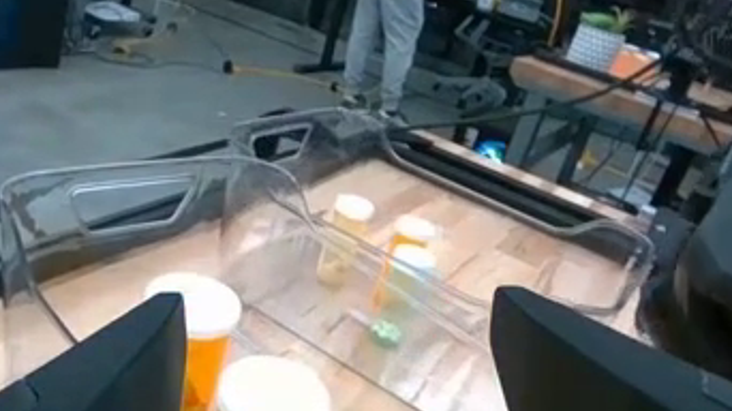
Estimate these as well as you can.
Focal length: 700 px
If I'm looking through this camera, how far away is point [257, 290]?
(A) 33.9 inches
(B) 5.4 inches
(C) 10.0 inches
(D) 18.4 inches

D

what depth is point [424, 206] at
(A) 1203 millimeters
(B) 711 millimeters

B

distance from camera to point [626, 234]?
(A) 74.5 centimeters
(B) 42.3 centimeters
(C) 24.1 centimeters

A

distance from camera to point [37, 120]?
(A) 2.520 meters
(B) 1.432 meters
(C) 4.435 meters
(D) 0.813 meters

A

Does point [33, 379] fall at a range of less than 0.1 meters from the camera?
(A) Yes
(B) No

A

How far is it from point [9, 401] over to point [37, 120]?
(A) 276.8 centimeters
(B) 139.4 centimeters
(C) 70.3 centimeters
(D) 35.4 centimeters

A

